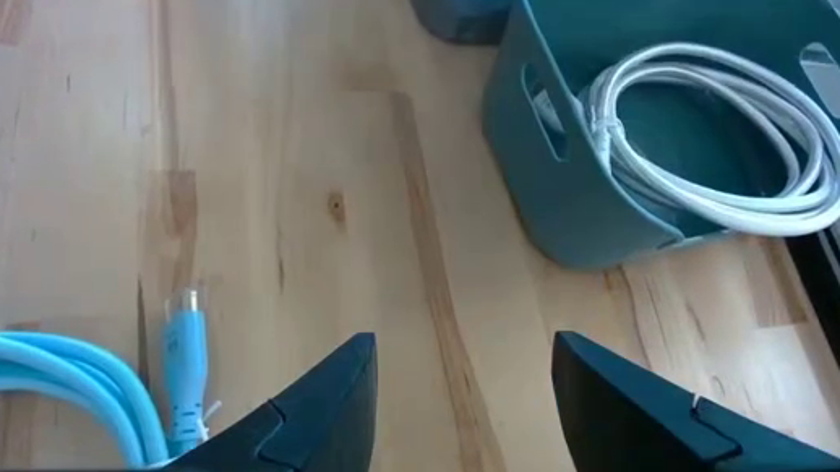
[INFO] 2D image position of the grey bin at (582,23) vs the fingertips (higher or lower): higher
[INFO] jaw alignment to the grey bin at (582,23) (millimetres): right by 69, up by 81
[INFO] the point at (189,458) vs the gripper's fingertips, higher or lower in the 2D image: lower
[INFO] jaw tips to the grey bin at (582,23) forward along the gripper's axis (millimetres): 197
